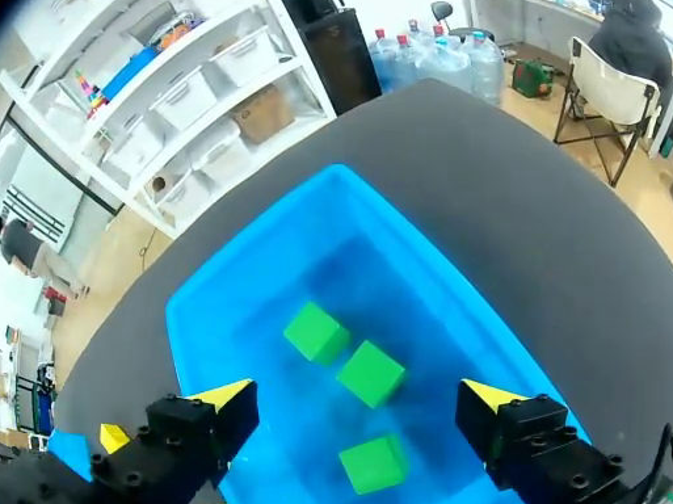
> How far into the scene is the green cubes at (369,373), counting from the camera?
The camera is 0.153 metres from the green cubes at (369,373).
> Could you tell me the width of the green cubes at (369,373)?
Around 0.031 metres across.
